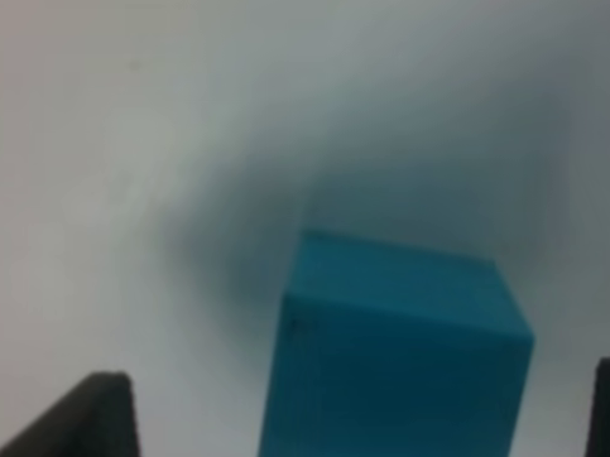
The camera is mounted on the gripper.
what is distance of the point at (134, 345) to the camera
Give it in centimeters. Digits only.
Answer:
15.8
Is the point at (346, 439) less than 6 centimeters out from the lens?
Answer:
No.
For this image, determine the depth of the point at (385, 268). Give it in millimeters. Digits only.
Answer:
140
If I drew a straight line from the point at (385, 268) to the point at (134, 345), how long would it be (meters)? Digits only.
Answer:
0.055
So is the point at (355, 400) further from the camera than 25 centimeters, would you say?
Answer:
No.
